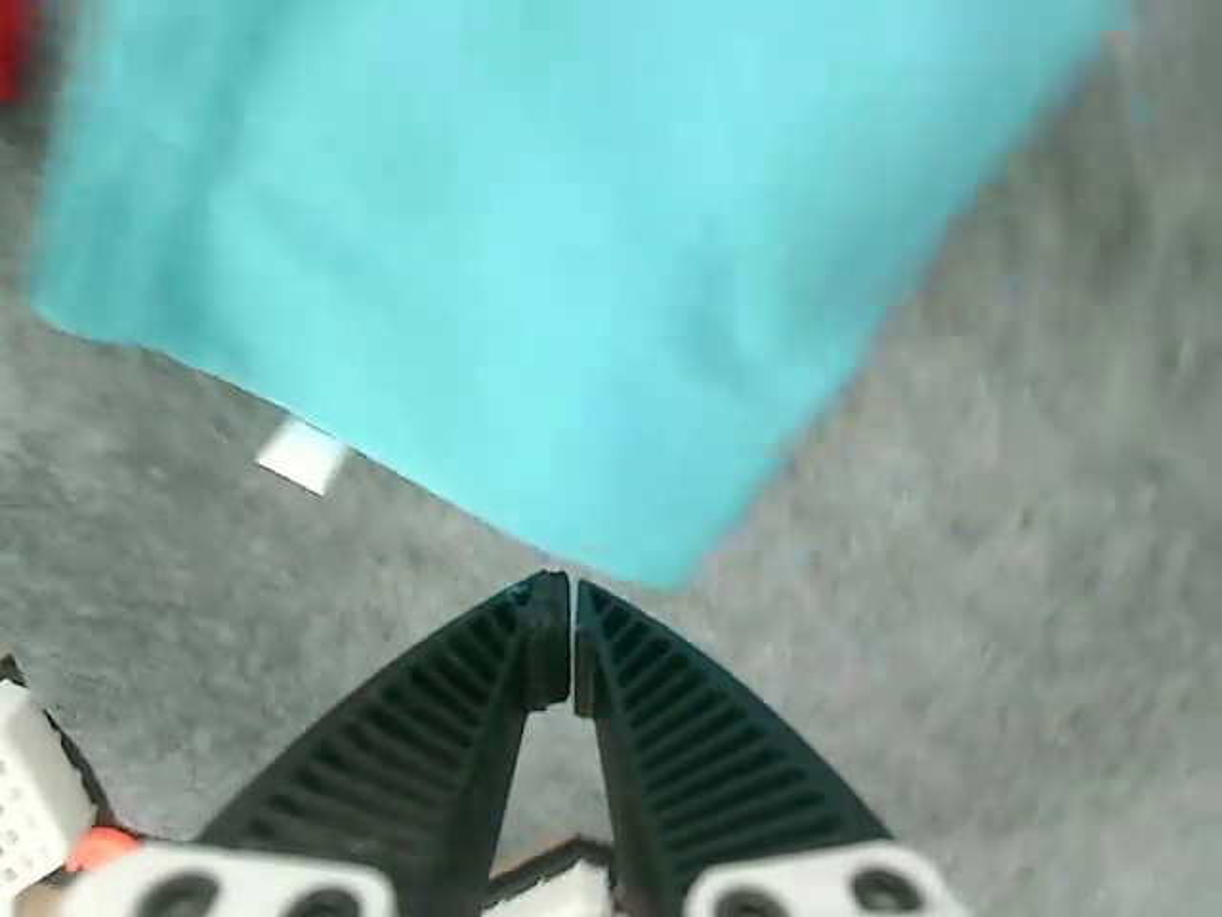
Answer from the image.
### How far does the camera sit from the teal shirt?
19.3 cm

### Is the white tag small enough across to fit a 3 cm opening? Yes or no?
Yes

### Depth to the white tag, please.
21.4 cm

